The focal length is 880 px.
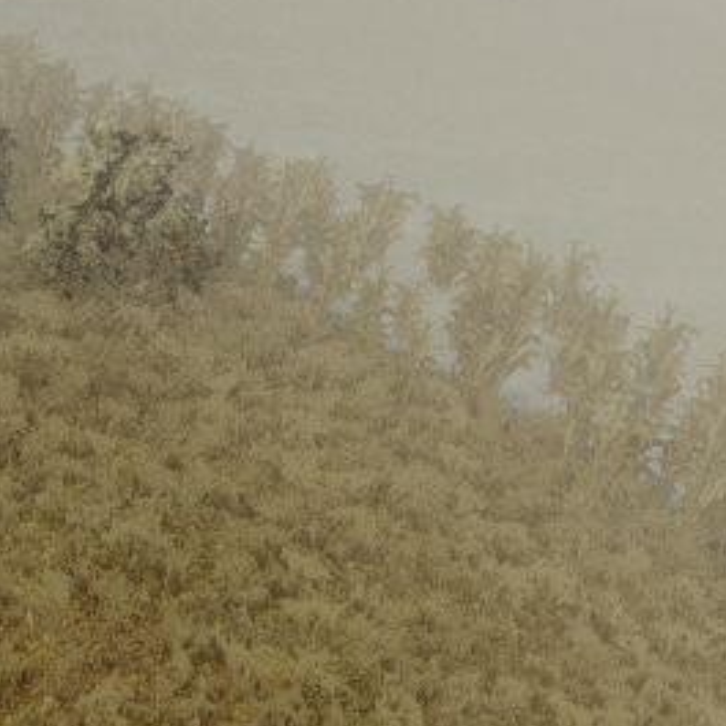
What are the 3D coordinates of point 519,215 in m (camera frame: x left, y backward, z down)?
(-4.15, -24.06, -4.03)

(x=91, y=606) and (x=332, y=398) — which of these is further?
(x=332, y=398)

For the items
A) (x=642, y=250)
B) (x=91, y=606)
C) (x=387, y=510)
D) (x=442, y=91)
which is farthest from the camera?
(x=442, y=91)

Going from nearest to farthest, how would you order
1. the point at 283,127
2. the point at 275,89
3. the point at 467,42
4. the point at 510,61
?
1. the point at 283,127
2. the point at 275,89
3. the point at 510,61
4. the point at 467,42

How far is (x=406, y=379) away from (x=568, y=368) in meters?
2.87

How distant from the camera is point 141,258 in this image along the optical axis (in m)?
14.7

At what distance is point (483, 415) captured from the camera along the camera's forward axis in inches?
519

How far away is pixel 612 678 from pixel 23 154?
14.4m

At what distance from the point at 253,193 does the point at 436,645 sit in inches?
423

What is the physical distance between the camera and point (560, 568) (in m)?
9.80

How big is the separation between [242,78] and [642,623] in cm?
2571

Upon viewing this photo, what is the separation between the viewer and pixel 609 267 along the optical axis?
2197cm

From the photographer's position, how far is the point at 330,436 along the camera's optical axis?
11.9 meters

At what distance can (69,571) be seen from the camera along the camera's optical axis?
8.84 metres

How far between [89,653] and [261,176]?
36.9ft

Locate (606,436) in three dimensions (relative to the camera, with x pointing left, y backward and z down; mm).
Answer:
(-3254, -12142, 987)

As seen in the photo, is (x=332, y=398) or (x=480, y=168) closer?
(x=332, y=398)

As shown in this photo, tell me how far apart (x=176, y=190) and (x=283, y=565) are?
667cm

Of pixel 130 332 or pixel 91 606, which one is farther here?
pixel 130 332

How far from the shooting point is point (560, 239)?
2300 cm
